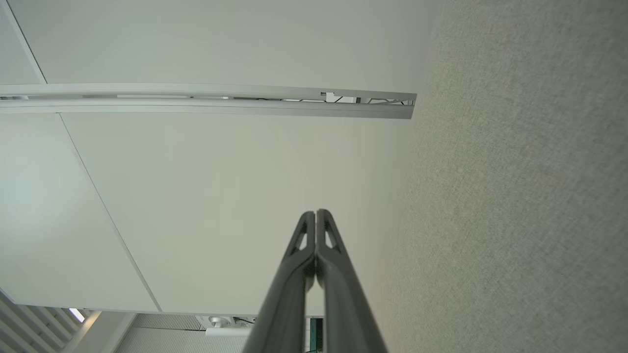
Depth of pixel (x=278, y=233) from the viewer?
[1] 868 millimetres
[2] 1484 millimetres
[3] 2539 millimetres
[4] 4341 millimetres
1

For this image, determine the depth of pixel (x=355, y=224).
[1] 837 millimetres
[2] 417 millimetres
1

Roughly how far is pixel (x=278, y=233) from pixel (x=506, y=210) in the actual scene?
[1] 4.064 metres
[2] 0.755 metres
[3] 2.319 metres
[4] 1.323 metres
2

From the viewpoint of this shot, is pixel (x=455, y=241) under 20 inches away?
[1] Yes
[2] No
1

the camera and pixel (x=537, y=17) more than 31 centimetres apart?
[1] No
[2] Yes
1

